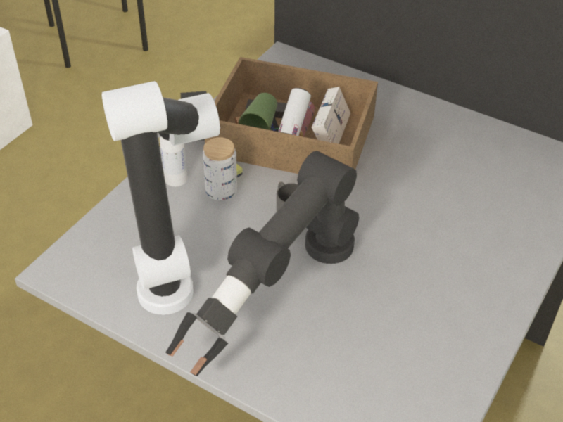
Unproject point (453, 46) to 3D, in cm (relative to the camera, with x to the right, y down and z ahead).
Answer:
(47.6, -45.4, 232.0)

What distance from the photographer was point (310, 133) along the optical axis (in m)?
2.329

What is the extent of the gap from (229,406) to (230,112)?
3.137ft

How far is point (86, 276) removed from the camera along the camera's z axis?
1.957 meters

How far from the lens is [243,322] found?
73.49 inches

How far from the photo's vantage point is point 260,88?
2430mm

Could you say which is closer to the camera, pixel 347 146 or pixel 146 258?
pixel 146 258

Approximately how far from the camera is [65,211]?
3298mm

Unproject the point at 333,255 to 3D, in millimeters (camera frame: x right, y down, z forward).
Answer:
(123, 105, 1969)

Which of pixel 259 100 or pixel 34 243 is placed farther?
pixel 34 243

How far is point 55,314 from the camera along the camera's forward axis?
9.638 ft

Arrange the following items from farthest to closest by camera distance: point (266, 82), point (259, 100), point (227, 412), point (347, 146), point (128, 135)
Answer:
point (227, 412)
point (266, 82)
point (259, 100)
point (347, 146)
point (128, 135)

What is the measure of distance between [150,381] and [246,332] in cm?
100.7

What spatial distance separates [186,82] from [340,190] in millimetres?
2247

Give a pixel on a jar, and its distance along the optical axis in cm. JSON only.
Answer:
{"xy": [219, 169], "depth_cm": 205.7}

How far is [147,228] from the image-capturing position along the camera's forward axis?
1.751 m

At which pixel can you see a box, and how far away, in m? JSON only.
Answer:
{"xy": [331, 117], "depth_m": 2.257}

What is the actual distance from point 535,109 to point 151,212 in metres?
1.157

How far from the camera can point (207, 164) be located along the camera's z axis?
6.755 ft
